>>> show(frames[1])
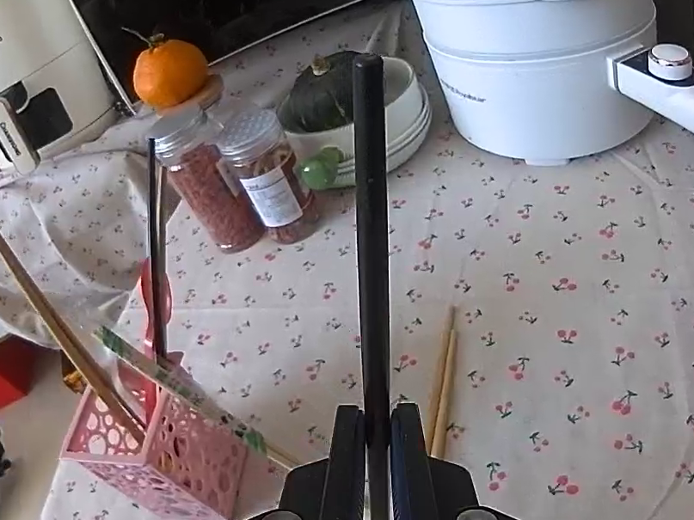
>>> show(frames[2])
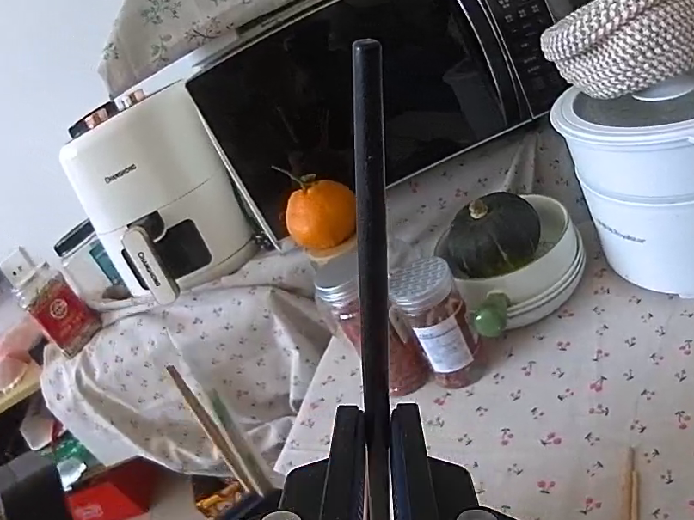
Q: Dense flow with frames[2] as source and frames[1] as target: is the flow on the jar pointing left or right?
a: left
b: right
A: a: left
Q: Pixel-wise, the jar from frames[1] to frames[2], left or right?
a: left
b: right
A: b: right
